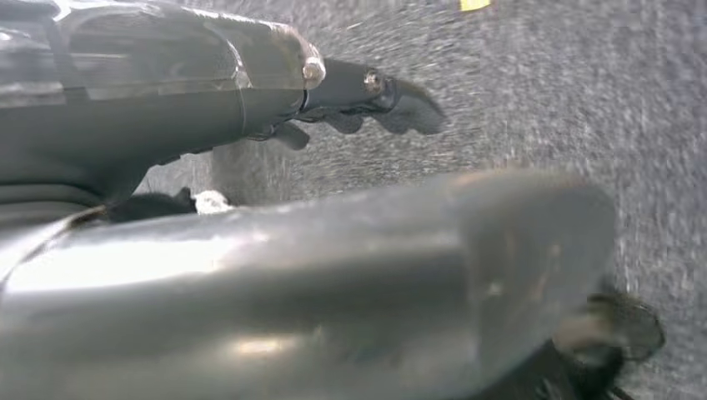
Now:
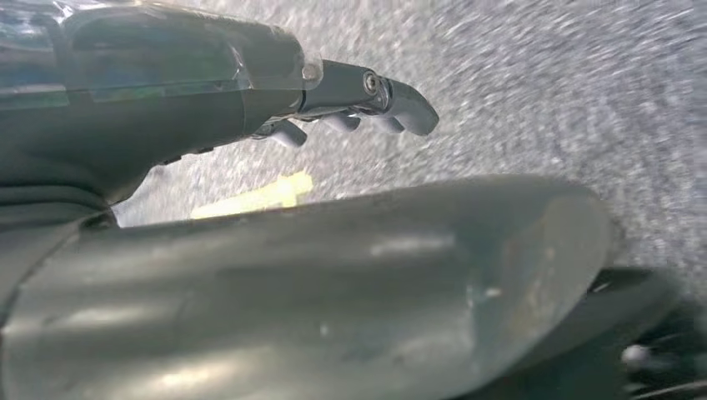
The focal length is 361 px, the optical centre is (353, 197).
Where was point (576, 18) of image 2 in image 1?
out of view
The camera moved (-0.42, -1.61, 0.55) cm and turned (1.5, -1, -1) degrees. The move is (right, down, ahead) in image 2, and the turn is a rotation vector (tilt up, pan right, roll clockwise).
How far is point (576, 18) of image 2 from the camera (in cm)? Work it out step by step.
Same point in image 1: out of view, so can't triangulate
Estimated depth ≈ 46.0 cm
